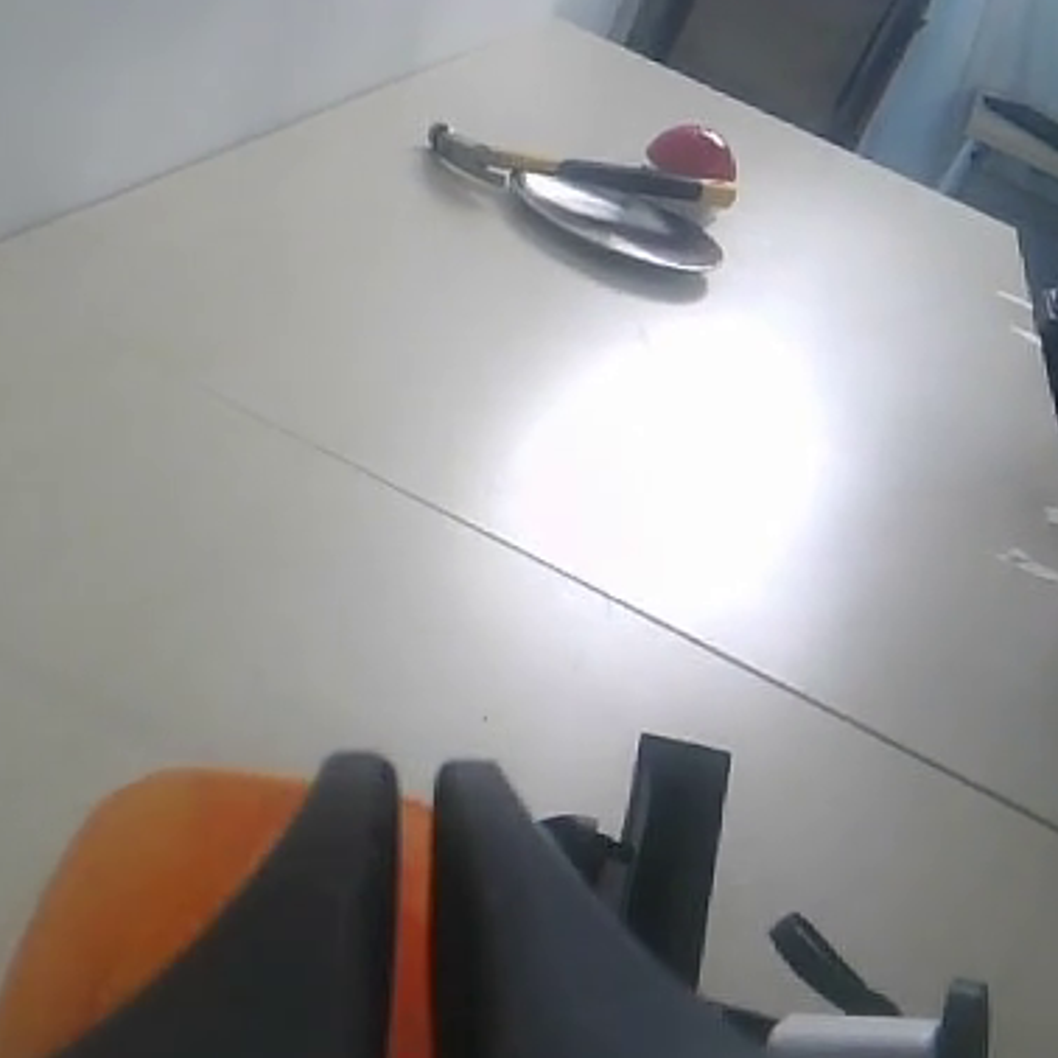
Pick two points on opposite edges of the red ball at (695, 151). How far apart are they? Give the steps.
Actual span ≈ 7.4 cm
Opposite edges: (651, 145), (731, 156)
Span in pixels = √((731 - 651)² + (156 - 145)²) = 81 px
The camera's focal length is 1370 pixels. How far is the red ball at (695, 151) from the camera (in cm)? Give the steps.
Distance = focal length · actual span / span in pixels = 1370 · 7.4 / 81 = 125.2 cm
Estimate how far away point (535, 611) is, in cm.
66.6
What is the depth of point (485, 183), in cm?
115.7
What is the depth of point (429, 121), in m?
1.246
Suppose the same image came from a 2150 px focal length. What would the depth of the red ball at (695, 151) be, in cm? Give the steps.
Distance = focal length · actual span / span in pixels = 2150 · 7.4 / 81 = 196.4 cm
